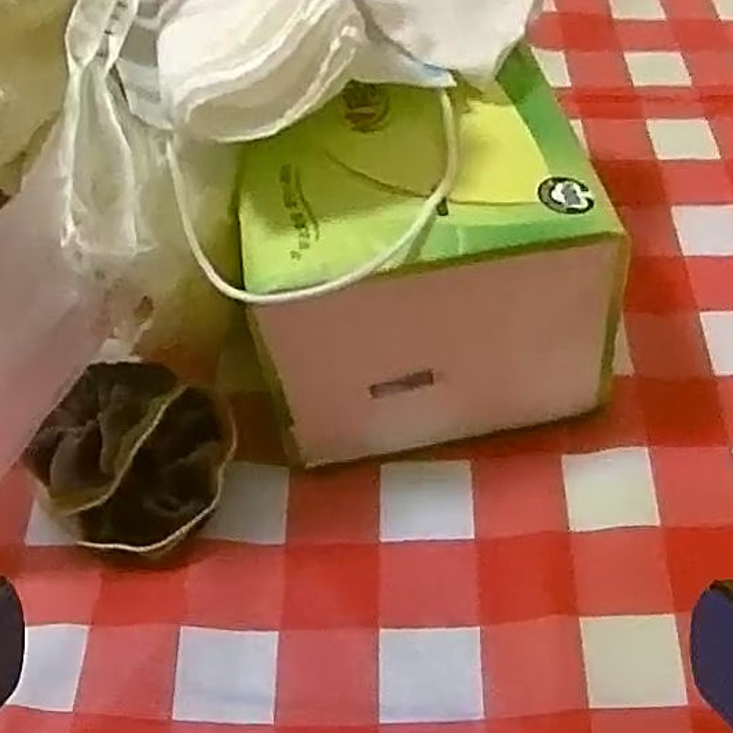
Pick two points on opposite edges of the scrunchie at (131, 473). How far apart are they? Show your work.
Real span ≈ 5.7 cm
Opposite edges: (73, 536), (193, 387)
Span in the image = √((193 − 73)² + (536 − 387)²) = 191 px
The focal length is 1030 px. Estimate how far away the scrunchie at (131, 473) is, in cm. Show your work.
Depth = focal length × real span ÷ span in the image = 1030 × 5.7 ÷ 191 = 30.7 cm
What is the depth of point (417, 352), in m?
0.278
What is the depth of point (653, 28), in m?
0.466
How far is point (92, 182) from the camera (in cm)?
25.3
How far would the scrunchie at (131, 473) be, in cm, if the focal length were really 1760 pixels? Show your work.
Depth = focal length × real span ÷ span in the image = 1760 × 5.7 ÷ 191 = 52.5 cm
